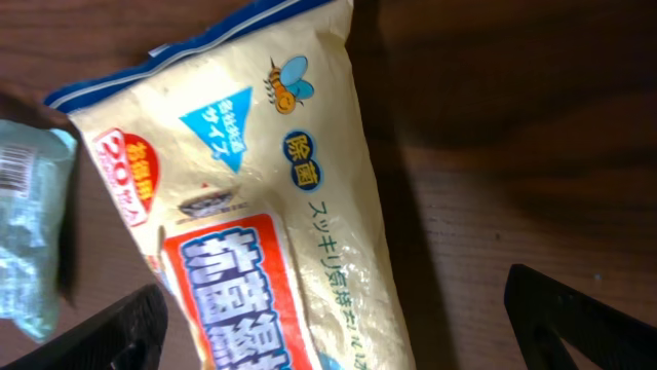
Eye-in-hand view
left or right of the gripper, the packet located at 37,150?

left

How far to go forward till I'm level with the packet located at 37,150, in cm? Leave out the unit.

9.4

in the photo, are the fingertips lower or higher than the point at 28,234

Lower.

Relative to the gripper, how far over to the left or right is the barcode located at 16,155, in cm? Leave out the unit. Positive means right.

-16.2

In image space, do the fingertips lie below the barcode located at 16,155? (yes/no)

Yes.

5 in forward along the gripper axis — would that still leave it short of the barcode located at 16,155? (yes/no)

No.

